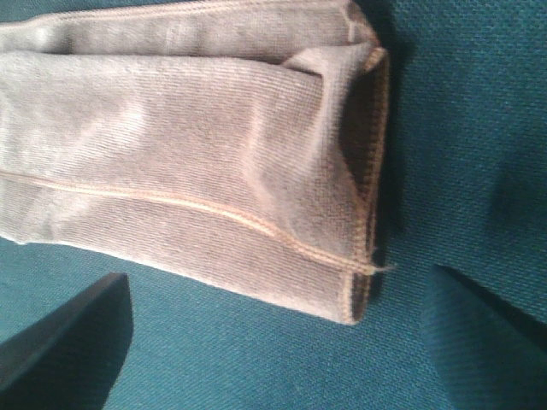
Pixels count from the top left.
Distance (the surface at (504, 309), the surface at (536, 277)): 0.078 m
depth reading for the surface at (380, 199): 0.177 m
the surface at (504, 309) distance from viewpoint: 0.092 m
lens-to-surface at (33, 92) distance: 0.233 m
